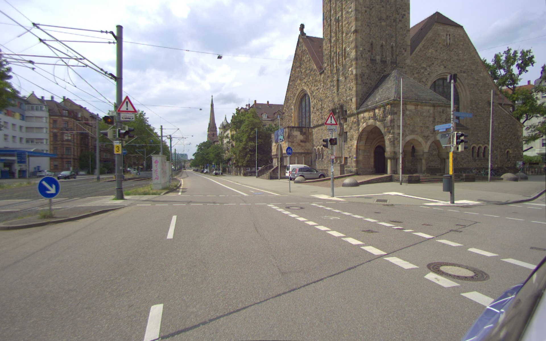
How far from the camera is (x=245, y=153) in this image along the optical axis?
51443 millimetres

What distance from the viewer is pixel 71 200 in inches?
482

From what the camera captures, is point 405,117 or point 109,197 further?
point 405,117

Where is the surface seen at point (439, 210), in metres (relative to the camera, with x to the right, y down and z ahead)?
(6.30, 1.55, 10.45)

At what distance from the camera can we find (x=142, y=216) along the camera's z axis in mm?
8455

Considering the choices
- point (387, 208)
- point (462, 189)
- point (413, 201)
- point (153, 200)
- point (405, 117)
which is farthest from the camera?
point (405, 117)

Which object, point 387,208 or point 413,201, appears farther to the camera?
point 413,201

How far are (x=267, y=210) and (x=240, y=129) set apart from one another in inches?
1796

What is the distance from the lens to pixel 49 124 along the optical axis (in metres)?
75.3

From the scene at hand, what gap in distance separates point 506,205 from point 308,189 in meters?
10.3

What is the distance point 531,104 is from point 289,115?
149 ft

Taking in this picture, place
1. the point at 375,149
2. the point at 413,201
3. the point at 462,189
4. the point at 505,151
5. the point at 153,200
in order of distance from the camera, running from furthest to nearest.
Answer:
the point at 505,151
the point at 375,149
the point at 462,189
the point at 413,201
the point at 153,200

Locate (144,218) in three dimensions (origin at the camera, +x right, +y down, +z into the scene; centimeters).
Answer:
(-360, 142, 811)

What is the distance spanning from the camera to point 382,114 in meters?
25.2

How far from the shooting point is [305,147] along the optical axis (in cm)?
3851

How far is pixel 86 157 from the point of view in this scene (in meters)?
77.2

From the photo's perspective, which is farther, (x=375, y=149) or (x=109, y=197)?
(x=375, y=149)

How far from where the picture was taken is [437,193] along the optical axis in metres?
15.9

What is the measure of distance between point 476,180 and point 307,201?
746 inches

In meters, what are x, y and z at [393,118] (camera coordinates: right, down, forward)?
(10.49, -3.97, 23.88)

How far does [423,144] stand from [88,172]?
8279 centimetres

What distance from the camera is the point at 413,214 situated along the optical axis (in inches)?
367

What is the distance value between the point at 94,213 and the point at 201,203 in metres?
3.94
